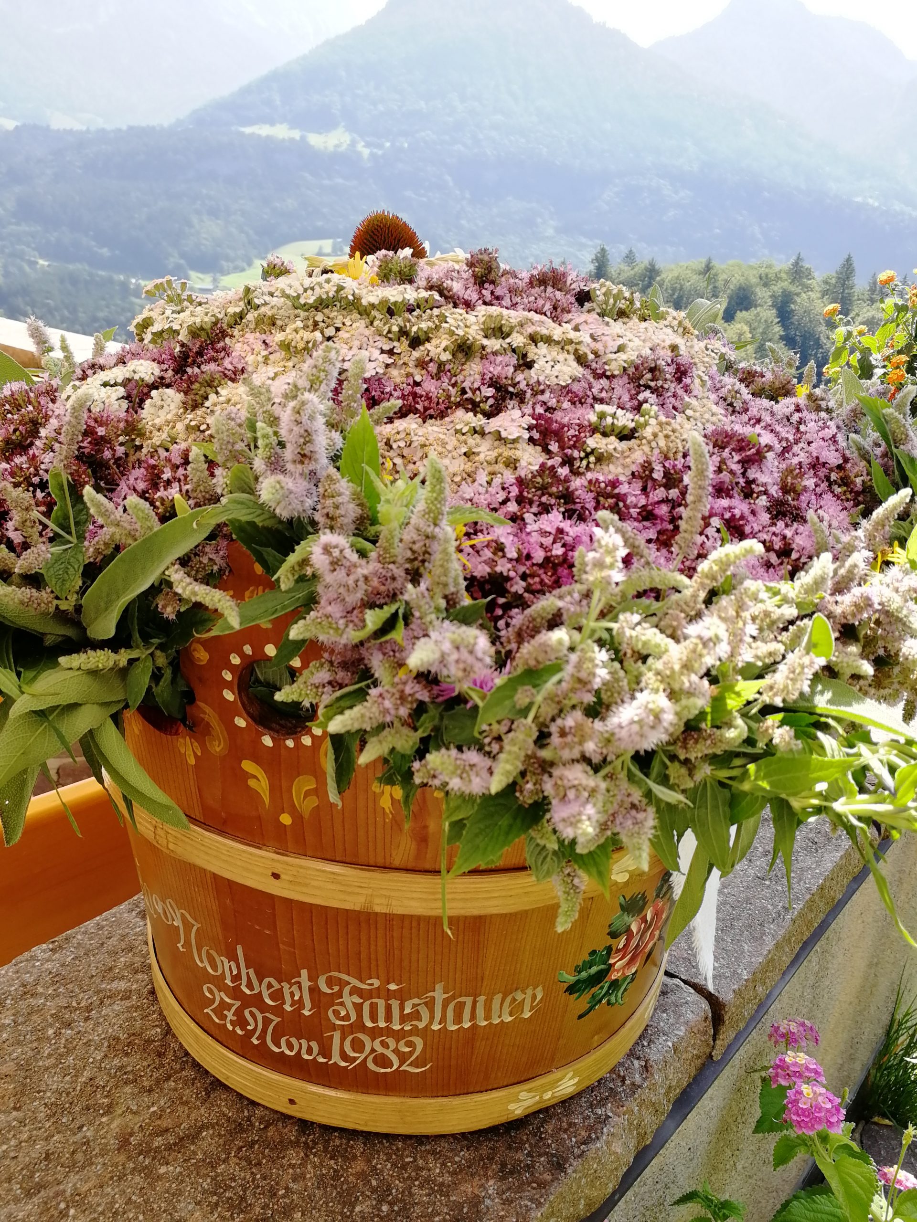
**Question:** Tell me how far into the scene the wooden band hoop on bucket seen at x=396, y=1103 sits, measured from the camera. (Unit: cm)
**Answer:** 84.6 cm

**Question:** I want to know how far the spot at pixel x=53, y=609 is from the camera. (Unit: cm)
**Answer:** 65.3 cm

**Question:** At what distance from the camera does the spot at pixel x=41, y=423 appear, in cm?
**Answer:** 72.0 cm

